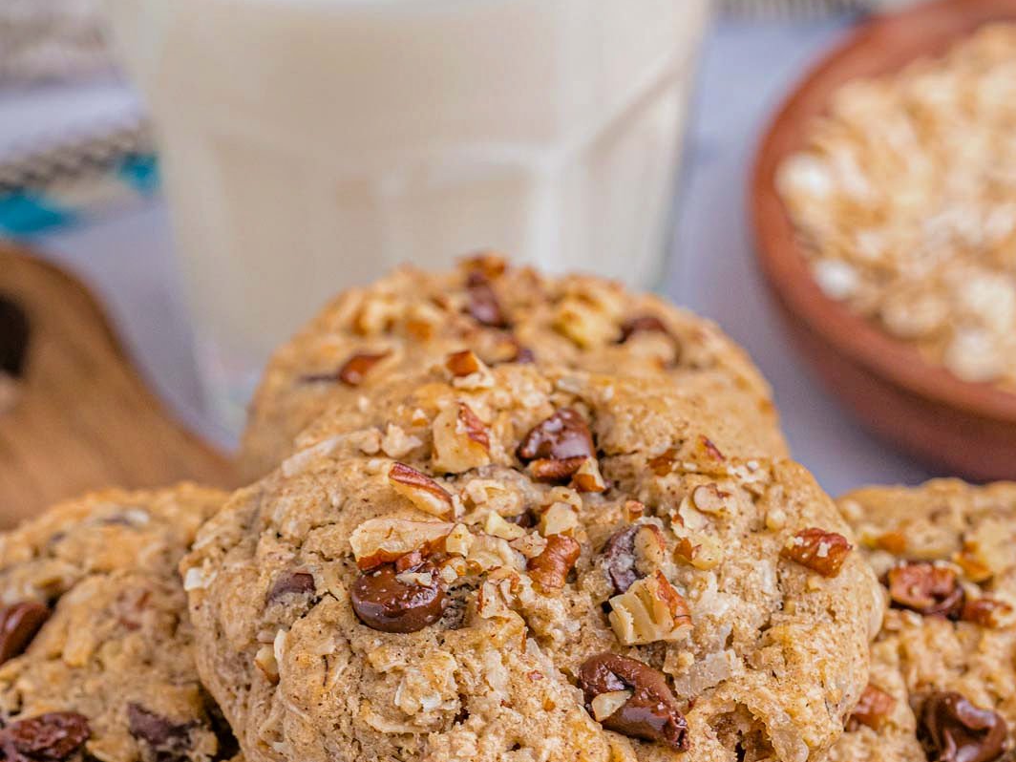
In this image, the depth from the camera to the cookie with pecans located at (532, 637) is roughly 27 cm.
